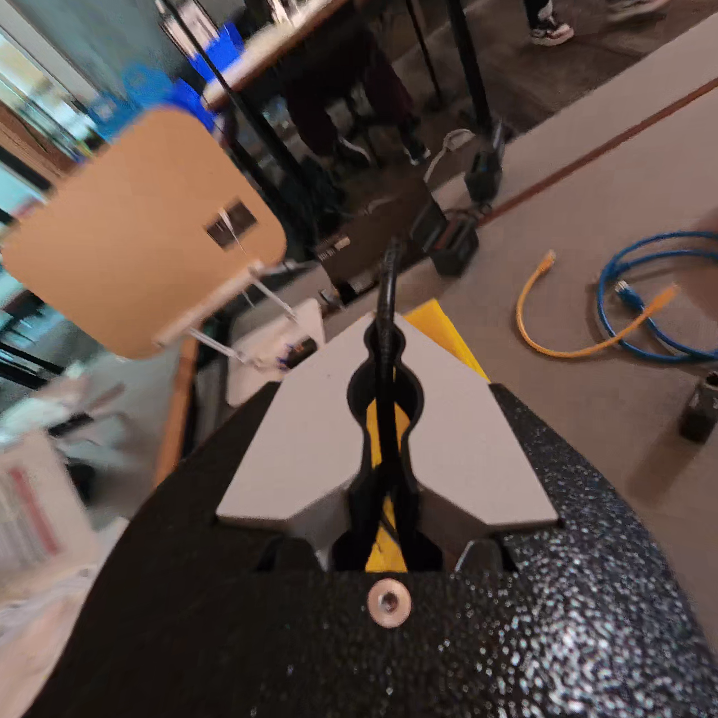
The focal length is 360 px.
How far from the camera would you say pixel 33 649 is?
1.520 ft

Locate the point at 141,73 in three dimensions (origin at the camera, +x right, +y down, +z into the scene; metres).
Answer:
(-1.119, -1.499, 1.944)

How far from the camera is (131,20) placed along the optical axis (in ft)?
9.286

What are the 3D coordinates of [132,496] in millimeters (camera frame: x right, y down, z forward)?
(-308, 187, 529)

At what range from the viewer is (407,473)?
73mm

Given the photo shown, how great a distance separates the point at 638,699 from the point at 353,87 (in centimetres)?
219.5

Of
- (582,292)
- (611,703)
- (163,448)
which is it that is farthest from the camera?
(163,448)

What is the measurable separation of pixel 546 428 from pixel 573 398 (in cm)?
36.0

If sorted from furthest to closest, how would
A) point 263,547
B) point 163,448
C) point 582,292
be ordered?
point 163,448 → point 582,292 → point 263,547

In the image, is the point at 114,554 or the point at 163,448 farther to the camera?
the point at 163,448

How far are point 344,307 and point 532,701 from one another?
2.150 ft

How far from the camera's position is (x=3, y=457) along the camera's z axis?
51.1cm

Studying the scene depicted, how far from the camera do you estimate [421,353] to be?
0.350ft

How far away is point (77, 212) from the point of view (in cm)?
51.5

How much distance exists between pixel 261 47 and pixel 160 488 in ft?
6.438

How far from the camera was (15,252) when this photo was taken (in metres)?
0.529

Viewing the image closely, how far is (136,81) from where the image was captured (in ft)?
6.518

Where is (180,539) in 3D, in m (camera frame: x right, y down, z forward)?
(-0.029, 0.030, 0.064)

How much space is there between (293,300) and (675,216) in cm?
65.0

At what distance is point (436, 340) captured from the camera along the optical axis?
1.445ft

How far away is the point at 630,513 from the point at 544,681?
0.035m

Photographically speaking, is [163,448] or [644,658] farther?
[163,448]

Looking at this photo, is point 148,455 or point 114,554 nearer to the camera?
point 114,554
